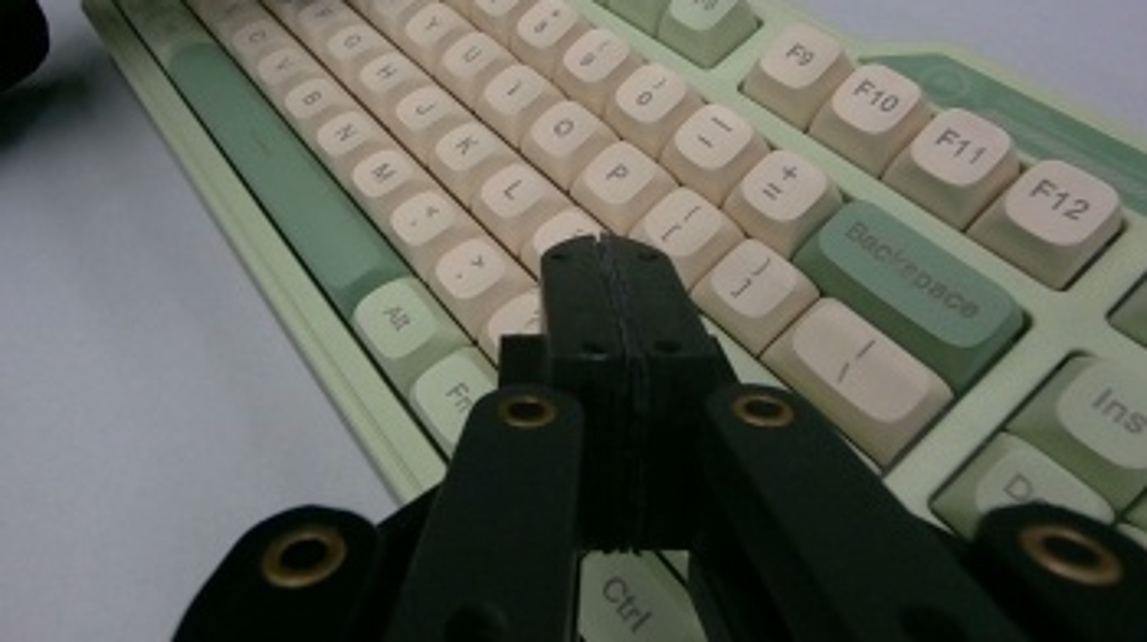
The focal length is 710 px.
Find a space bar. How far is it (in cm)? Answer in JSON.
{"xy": [352, 260], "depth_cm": 15.7}
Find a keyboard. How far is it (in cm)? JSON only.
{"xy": [948, 257], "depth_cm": 12.5}
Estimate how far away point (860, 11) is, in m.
0.205
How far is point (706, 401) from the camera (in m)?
0.073
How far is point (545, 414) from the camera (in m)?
0.073
